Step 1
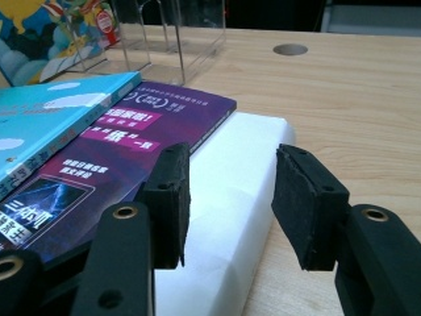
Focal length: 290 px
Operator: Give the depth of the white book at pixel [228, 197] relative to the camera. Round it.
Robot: 15 centimeters
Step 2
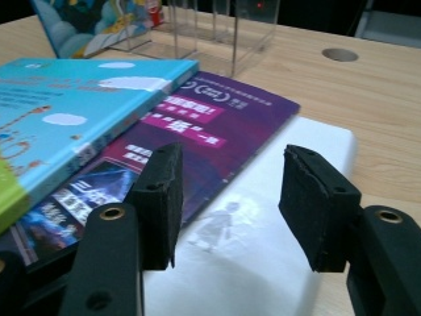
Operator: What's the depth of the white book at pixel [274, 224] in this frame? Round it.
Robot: 14 centimeters
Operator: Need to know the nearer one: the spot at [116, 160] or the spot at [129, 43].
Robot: the spot at [116, 160]
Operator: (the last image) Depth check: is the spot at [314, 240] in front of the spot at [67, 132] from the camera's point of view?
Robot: yep
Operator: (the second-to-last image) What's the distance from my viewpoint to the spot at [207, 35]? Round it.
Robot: 37 centimeters
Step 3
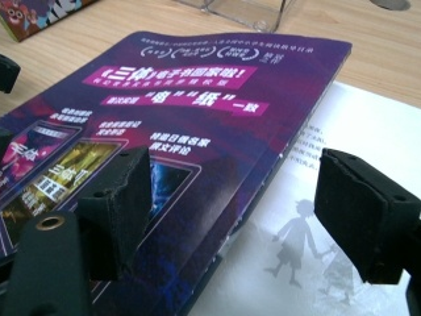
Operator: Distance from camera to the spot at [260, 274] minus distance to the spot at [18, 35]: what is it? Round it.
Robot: -14 centimeters
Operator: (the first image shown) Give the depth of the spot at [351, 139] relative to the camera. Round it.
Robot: 25 centimeters
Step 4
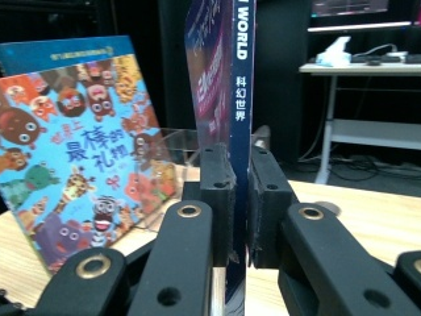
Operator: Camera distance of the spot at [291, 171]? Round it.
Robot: 200 centimeters
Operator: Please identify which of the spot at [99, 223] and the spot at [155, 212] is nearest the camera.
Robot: the spot at [99, 223]
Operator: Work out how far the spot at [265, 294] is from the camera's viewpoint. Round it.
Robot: 33 centimeters
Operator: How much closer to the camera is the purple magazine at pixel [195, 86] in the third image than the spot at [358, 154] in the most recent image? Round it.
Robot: 191 centimeters
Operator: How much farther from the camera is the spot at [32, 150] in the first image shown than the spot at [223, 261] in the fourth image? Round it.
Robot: 9 centimeters
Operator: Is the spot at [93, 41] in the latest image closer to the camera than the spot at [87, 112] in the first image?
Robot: nope
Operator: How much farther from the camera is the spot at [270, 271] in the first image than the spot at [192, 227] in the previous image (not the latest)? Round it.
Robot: 7 centimeters
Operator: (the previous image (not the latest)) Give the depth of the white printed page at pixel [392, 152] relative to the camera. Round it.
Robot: 15 centimeters
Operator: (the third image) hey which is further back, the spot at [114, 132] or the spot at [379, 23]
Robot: the spot at [379, 23]
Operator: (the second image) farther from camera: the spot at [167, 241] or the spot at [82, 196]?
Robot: the spot at [82, 196]
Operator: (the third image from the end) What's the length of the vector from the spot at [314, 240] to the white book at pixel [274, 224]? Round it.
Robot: 6 centimeters
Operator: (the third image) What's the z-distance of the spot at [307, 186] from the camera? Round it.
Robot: 14 centimeters
